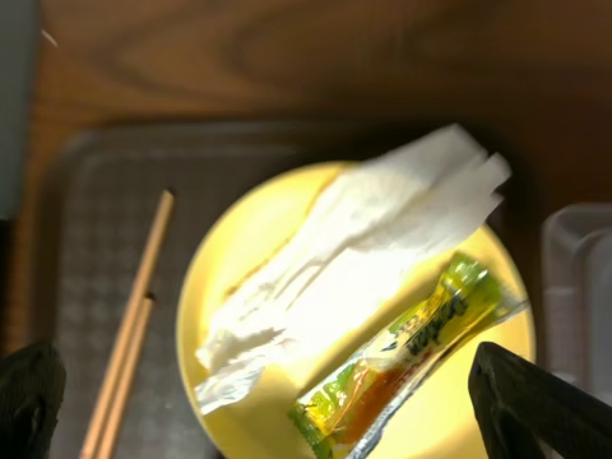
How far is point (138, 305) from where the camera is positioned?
25.0 cm

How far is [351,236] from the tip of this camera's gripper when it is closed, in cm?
13.9

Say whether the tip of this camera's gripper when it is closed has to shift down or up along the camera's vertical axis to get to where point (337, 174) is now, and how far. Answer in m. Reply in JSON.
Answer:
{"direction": "up", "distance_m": 0.065}

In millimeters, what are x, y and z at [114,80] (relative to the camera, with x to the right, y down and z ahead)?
(-133, -103, 273)

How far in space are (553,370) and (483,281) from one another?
63 mm

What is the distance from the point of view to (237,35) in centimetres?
27.1

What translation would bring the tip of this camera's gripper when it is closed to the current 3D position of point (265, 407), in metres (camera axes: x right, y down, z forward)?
(-0.013, 0.070, 0.147)

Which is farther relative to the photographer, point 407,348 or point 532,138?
point 532,138

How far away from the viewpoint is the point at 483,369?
3.76 inches

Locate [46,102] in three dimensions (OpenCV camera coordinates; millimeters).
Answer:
(-185, -91, 275)

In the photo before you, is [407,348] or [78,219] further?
[78,219]

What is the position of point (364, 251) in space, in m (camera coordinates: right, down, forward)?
(0.030, 0.012, 0.223)

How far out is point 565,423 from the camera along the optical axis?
72 mm

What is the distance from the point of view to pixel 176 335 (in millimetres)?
250

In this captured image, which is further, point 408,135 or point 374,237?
point 408,135

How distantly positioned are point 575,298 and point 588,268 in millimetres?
18

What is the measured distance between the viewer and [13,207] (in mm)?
262

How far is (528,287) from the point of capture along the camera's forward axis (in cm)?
24.3

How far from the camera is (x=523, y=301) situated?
228 mm

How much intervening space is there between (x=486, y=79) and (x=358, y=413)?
20.7 centimetres

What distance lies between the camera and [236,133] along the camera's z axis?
259 millimetres

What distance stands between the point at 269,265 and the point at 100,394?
0.135 meters

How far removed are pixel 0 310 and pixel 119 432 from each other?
0.115m

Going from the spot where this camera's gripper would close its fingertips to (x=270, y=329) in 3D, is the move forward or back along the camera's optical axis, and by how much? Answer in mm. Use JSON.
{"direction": "forward", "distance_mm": 138}

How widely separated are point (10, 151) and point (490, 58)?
31.5cm
